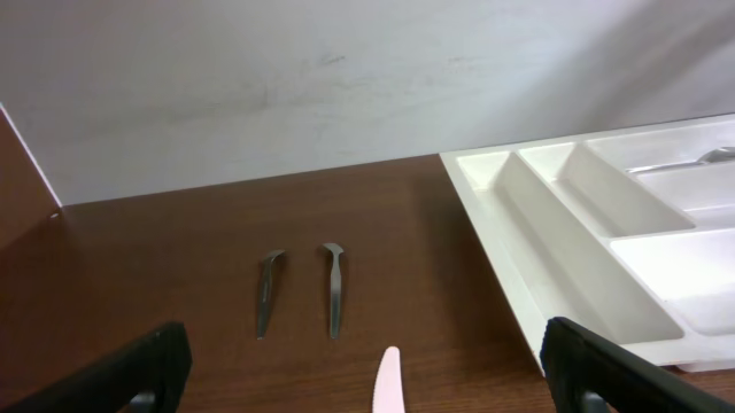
(1) If I wanted my jaws lined up with the white container located at (609,240), how far would I slide sideways (centimeters)?
Solution: right: 20.0 cm
(2) The white plastic knife located at (388,390): left or right of the hand?
Solution: right
(3) Would moving the gripper 30 cm in its pointing direction leave it still before the white plastic knife located at (388,390)? (Y/N)
Solution: N
